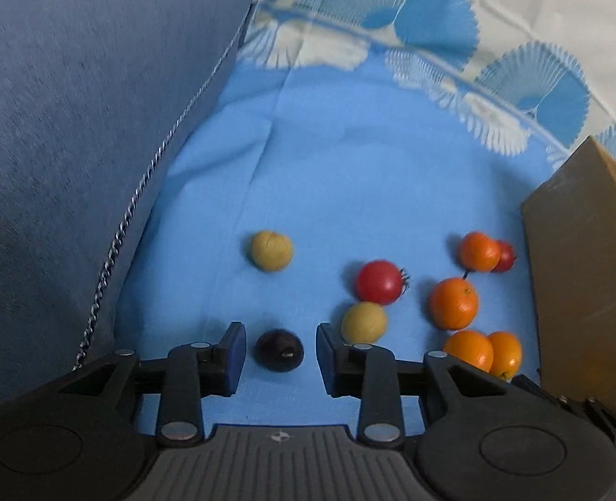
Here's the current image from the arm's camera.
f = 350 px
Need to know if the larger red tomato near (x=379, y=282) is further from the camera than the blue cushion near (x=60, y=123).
yep
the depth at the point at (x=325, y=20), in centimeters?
approx. 40 centimeters
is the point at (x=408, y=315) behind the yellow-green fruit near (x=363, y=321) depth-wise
yep
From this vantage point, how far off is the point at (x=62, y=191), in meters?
approx. 0.10 meters
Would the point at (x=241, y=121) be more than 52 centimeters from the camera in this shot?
nope
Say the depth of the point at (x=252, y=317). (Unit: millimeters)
approx. 200 millimeters
